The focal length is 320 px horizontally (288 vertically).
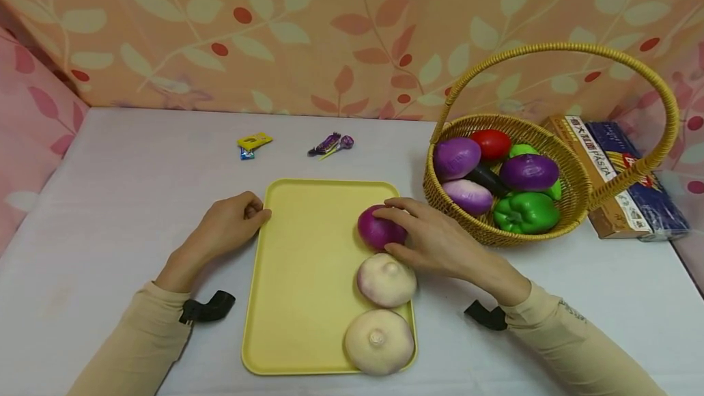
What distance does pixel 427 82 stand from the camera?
549mm

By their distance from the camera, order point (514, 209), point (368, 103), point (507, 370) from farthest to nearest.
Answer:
point (368, 103), point (514, 209), point (507, 370)

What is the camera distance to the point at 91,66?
0.49 m

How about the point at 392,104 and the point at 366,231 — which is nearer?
the point at 366,231

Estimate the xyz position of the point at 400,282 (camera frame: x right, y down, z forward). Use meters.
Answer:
(0.061, 0.117, 0.404)

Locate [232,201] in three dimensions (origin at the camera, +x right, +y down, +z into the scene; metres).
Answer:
(-0.167, 0.005, 0.446)

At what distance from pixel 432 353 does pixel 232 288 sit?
0.28 meters

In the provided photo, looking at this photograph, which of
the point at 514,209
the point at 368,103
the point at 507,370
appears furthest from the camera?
the point at 368,103

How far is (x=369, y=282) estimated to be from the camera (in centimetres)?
40.5

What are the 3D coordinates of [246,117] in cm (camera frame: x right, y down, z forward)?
(-20.1, -17.1, 60.6)

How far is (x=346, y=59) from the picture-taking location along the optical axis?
499 mm

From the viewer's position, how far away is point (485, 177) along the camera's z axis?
1.707 feet

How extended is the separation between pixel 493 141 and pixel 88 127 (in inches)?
27.43

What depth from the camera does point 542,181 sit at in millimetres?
478

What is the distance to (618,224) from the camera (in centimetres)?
51.4

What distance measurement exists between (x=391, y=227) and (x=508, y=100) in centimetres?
37.1

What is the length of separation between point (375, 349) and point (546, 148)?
46.2 cm

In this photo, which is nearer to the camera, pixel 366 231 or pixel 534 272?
pixel 366 231

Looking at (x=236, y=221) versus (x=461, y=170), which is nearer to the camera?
(x=236, y=221)

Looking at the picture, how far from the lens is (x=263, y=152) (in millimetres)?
562

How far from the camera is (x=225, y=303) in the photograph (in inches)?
16.09

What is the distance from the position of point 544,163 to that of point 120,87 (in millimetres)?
702

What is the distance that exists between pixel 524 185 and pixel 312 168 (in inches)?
13.36
